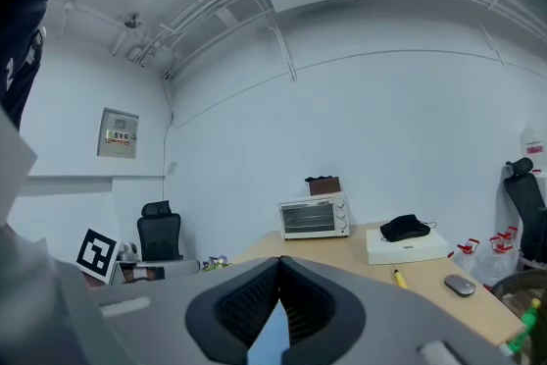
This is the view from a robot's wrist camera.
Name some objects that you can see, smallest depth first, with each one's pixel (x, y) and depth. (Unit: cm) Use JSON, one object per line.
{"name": "black eye mask", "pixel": [401, 228], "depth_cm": 52.5}
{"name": "white toaster oven", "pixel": [325, 215], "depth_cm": 84.1}
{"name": "brown box", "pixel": [331, 184], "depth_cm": 91.9}
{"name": "black office chair", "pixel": [158, 228], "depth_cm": 122.8}

